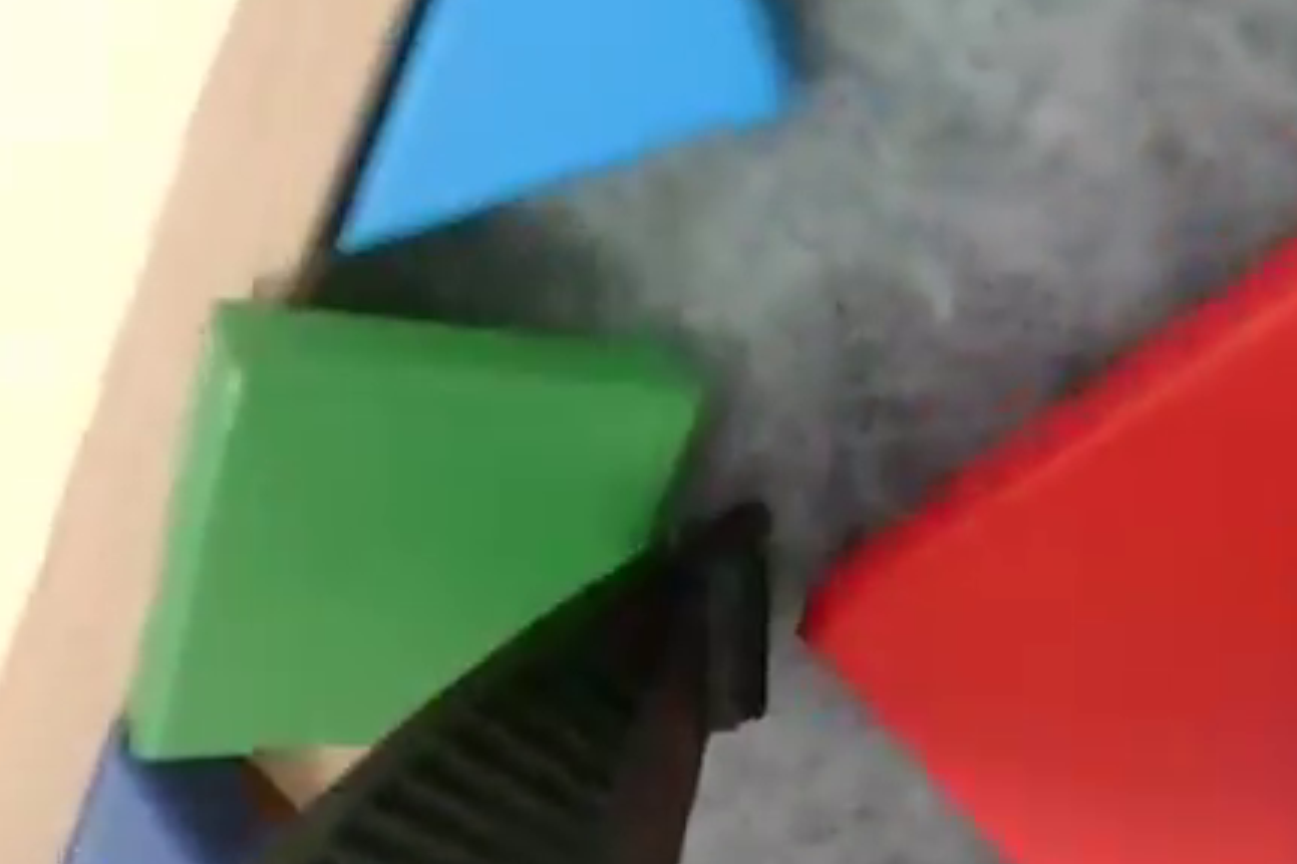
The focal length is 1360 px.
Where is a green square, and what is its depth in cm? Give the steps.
Position in the image: (398, 486)
Edges: (170, 527), (607, 573)
Span in the image = sqrt((607 - 170)^2 + (573 - 527)^2) = 439 px
Real span ≈ 3.3 cm
Depth = focal length * real span / span in the image = 1360 * 3.3 / 439 = 10.2 cm
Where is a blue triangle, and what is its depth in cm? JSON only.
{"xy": [594, 31], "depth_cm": 9.5}
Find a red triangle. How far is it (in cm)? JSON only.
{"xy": [1136, 636], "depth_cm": 11.6}
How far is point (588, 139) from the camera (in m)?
0.098
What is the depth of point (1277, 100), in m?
0.104
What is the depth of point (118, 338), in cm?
10.8
